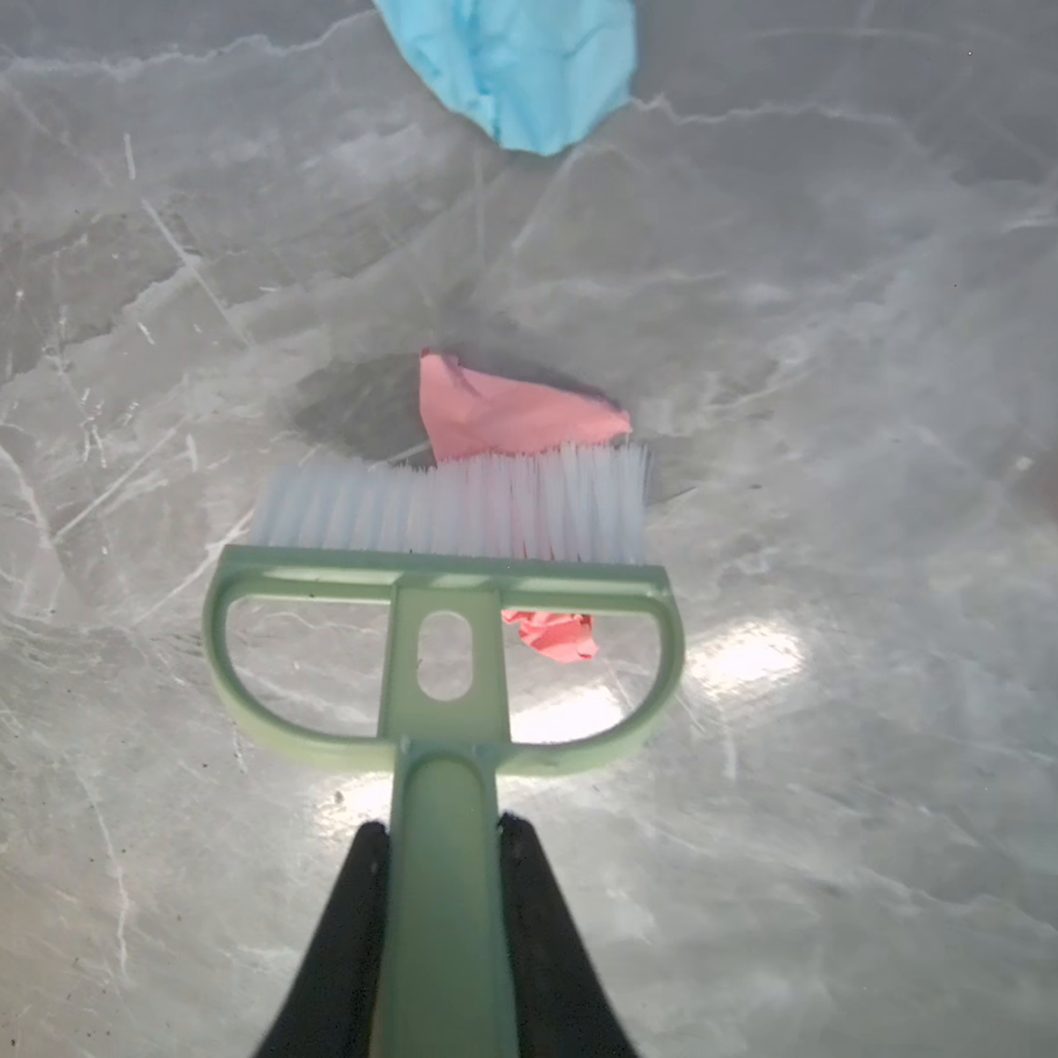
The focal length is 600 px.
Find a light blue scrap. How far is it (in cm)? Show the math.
Location: (526, 63)
Opposite edges: (421, 77), (630, 77)
Size in pixels = 630 − 421 = 209 px
Real size ≈ 5.2 cm
Depth = focal length × real size ÷ size in pixels = 600 × 5.2 ÷ 209 = 14.9 cm
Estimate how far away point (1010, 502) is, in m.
0.151
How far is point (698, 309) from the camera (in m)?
0.156
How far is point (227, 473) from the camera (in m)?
0.191
